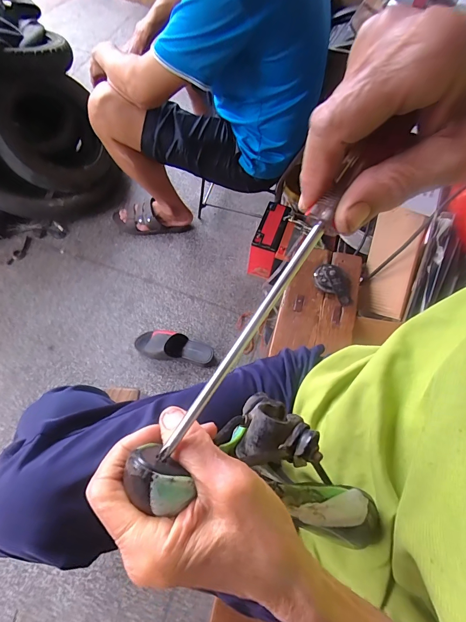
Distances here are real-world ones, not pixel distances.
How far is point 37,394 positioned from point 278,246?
2.637ft

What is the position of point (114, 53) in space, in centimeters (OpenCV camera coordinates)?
(-29.0, -62.7, 83.3)

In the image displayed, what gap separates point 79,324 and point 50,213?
17.55 inches

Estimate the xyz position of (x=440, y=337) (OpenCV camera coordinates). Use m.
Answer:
(0.205, 0.026, 0.337)

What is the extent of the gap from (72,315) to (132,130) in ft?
1.867

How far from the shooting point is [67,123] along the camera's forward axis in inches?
47.98

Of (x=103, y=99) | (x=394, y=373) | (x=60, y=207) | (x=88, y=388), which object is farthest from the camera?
(x=60, y=207)

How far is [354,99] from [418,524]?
28.4cm

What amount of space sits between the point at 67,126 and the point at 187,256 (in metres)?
0.644

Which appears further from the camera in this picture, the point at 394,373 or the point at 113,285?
the point at 113,285

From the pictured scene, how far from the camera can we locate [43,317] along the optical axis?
1.059 metres

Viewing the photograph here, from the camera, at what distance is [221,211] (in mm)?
1278

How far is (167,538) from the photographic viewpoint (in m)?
0.159

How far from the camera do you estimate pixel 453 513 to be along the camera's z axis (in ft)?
0.744

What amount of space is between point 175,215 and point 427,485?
1.115 m

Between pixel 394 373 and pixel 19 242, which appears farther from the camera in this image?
pixel 19 242

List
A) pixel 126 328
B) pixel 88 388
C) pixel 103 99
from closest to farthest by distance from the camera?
1. pixel 88 388
2. pixel 103 99
3. pixel 126 328

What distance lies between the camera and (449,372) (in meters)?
0.265

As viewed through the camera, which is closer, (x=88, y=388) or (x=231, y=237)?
(x=88, y=388)

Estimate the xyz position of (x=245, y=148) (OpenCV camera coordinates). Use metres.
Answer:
(0.033, -0.438, 0.922)

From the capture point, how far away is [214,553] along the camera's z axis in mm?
161

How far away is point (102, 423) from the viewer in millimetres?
323

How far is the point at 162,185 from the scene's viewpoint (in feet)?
3.492
